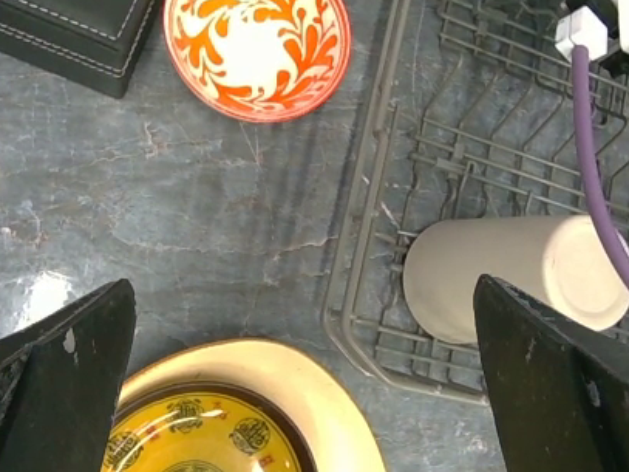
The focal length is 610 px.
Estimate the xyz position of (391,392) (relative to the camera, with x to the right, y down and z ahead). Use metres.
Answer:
(0.053, 0.108, 0.422)

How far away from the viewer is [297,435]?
37.6 cm

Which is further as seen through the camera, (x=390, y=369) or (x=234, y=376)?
(x=390, y=369)

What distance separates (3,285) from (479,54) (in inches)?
14.78

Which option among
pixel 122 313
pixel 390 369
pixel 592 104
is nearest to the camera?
pixel 122 313

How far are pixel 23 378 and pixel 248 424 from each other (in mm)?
297

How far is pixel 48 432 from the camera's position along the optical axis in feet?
0.332

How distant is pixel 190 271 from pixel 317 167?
0.112m

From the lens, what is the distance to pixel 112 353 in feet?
0.436

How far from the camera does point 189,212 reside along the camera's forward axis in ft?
1.287

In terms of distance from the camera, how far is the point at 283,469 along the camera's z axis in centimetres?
37.8

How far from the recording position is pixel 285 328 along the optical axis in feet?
1.326

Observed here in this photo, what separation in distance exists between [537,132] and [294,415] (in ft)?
0.929

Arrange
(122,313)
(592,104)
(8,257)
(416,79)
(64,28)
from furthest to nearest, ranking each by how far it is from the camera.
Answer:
(592,104) → (416,79) → (8,257) → (64,28) → (122,313)

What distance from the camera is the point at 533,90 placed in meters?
0.484

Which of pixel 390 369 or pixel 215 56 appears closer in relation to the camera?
pixel 215 56

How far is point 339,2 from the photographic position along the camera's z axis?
37.4 cm

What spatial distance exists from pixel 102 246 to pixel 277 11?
191 mm

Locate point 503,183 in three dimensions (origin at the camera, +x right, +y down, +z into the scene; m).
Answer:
(0.143, -0.040, 0.460)

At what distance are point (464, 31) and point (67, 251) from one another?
0.333 m

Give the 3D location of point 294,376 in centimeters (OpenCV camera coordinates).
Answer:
(-1.3, 8.7, 38.0)

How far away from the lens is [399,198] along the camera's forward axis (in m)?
0.439

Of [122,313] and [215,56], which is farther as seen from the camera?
[215,56]
